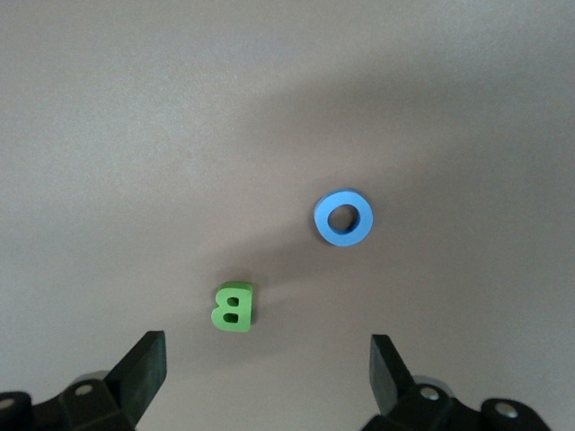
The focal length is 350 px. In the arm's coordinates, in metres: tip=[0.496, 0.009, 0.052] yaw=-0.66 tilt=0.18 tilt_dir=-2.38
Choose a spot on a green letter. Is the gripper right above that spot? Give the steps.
Green letter: pixel (232, 312)
Where the gripper would land: (276, 292)
Gap right in the image ~ -0.027 m
Gap up in the image ~ -0.009 m
Image right, in the arm's axes = (cos(yaw), sin(yaw)) = (cos(-0.66), sin(-0.66)) = (0.790, -0.613)
Image up, in the arm's axes = (-sin(yaw), cos(yaw)) = (0.613, 0.790)
Move = gap right * image right + gap up * image up = -0.027 * (0.790, -0.613) + (-0.009) * (0.613, 0.790) = (-0.027, 0.009) m
New position = tip + move = (0.496, 0.009) + (-0.027, 0.009) = (0.469, 0.018) m
Distance to move = sqrt((-0.027)**2 + 0.009**2) = 0.028 m
Lined up (within 0.02 m)? 0.028 >= 0.02, so no
